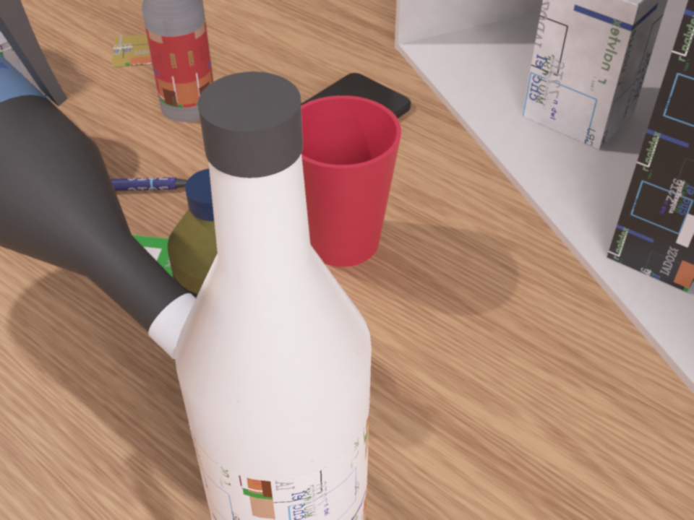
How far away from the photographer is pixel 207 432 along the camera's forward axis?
1.049ft

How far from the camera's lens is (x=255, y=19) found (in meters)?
0.859

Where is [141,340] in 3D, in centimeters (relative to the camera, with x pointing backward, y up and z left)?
(-56.8, -5.4, 13.8)

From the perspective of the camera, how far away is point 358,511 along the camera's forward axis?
38.9 cm

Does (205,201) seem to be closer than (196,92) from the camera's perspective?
Yes

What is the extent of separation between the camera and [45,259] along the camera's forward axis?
0.440 m

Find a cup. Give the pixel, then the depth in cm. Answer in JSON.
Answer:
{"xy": [348, 189], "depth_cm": 55.0}

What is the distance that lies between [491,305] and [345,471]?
0.881 feet

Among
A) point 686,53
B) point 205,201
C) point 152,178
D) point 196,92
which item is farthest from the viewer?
point 196,92

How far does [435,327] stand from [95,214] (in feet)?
0.813

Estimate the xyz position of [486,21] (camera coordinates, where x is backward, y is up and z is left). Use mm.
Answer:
(-837, 237, -138)

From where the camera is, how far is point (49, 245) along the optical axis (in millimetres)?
429

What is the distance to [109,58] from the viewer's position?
0.808m

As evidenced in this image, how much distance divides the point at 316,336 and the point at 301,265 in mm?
28

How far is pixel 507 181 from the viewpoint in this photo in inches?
26.87

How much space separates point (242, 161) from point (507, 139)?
0.499 metres

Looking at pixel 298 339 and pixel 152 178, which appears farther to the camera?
pixel 152 178

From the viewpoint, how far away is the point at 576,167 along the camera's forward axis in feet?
2.243
